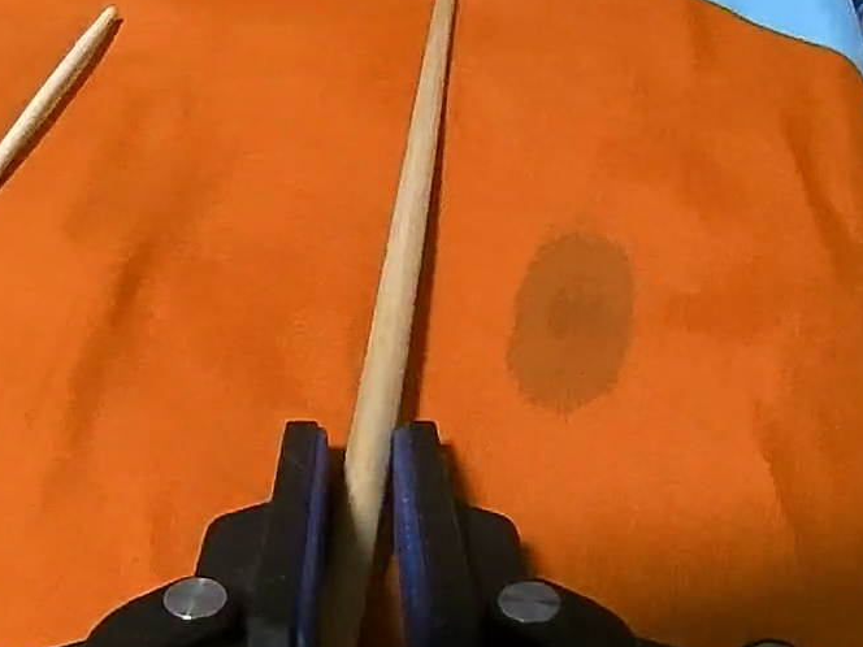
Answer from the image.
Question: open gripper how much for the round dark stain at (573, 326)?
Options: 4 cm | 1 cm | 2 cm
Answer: 2 cm

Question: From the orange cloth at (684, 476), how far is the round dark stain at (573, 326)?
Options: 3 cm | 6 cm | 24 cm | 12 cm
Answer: 3 cm

